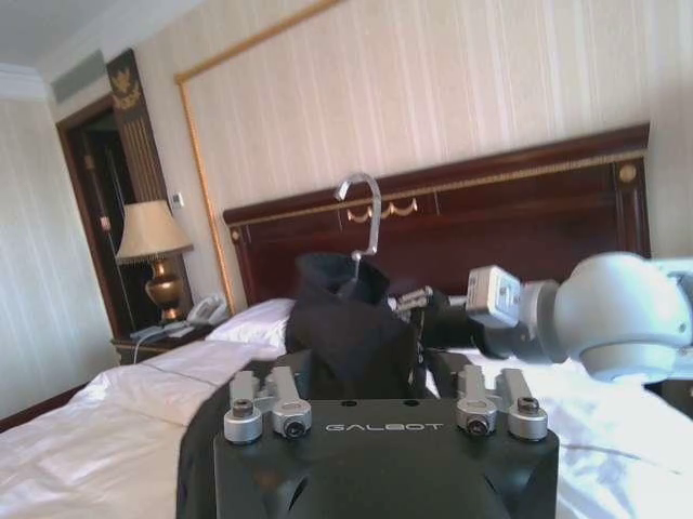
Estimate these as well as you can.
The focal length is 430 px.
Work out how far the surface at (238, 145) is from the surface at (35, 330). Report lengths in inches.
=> 88 in.
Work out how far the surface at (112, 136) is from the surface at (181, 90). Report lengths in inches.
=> 58 in.
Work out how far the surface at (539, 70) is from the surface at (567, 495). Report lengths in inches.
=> 54 in.
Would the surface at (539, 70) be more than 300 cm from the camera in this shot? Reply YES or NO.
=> NO.
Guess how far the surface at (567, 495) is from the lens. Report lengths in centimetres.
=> 63 cm.
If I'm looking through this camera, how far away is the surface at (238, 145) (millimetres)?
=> 2319 mm.
